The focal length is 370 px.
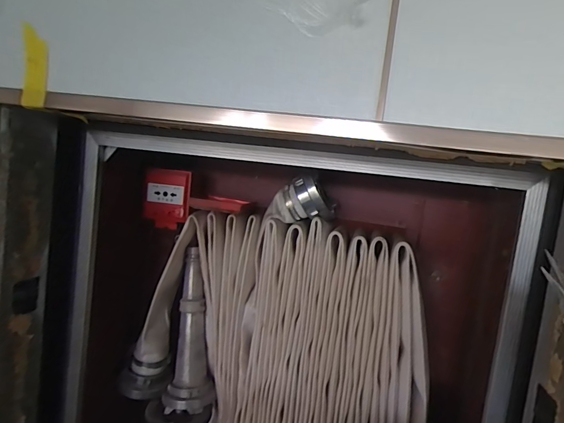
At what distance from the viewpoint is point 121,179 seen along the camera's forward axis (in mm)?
629

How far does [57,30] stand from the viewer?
373 mm

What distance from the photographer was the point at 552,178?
0.449 metres

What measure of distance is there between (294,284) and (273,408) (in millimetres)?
216

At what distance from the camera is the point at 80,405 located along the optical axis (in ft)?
1.984

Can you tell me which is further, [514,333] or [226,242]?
[226,242]

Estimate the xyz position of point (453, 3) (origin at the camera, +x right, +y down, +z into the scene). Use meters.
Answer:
(0.161, -0.195, 0.347)

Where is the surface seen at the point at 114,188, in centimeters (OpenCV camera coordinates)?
(-27.7, -3.8, 61.6)

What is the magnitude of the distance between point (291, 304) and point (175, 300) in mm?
245

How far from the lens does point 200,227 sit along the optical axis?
666 mm

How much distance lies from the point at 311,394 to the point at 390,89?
50.9 cm

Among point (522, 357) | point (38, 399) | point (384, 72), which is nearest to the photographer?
point (384, 72)

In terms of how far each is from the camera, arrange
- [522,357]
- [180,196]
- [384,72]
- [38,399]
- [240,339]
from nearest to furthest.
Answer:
1. [384,72]
2. [522,357]
3. [38,399]
4. [240,339]
5. [180,196]

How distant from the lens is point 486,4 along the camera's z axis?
348mm

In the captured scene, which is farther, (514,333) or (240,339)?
(240,339)

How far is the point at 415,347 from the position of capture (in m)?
0.608

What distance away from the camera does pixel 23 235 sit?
0.455 metres

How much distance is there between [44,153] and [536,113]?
556 millimetres

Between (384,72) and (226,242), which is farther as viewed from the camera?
(226,242)

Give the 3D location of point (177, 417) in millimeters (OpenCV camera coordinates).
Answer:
(-185, 367, 661)

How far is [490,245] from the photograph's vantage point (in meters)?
0.635

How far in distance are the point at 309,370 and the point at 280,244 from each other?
0.715 ft

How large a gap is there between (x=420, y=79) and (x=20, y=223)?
0.469 m
